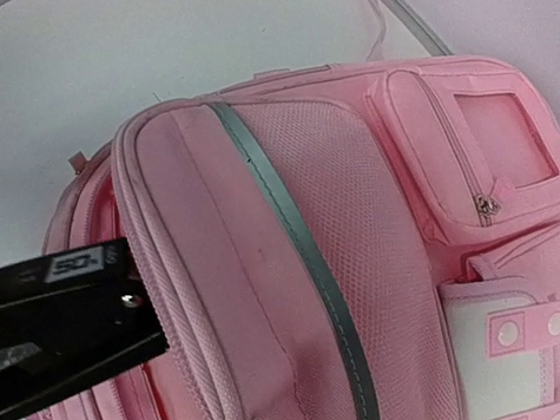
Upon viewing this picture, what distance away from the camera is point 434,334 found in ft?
0.61

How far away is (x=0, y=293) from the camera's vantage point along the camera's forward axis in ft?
0.36

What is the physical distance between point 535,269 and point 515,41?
32.0 centimetres

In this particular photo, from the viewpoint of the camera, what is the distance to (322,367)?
135 mm

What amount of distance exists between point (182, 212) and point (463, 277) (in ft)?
0.55

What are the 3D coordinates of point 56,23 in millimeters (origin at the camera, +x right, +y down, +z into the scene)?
(-260, -229, 399)

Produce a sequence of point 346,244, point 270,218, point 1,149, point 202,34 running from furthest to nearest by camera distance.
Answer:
point 202,34
point 1,149
point 346,244
point 270,218

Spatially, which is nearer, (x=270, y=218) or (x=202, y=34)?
(x=270, y=218)

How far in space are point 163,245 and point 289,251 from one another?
5.7 cm

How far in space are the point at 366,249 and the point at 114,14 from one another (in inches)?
16.17

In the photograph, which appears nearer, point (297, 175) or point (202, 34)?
point (297, 175)

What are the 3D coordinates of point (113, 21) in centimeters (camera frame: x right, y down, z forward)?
(-18.6, -22.0, 40.8)

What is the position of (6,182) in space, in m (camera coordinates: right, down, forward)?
(-0.264, -0.031, 0.332)

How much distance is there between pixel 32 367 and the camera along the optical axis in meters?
0.11

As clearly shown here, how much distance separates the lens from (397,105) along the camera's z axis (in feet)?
0.72

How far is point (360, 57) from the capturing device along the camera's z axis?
43.9 cm

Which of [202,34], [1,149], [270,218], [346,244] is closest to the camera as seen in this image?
[270,218]

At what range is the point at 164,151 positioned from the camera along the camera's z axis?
0.13 m

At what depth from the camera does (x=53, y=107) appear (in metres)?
0.36

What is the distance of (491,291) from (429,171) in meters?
0.07

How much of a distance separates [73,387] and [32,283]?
0.04 m

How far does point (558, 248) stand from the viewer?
21.5 cm

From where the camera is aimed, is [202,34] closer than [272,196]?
No
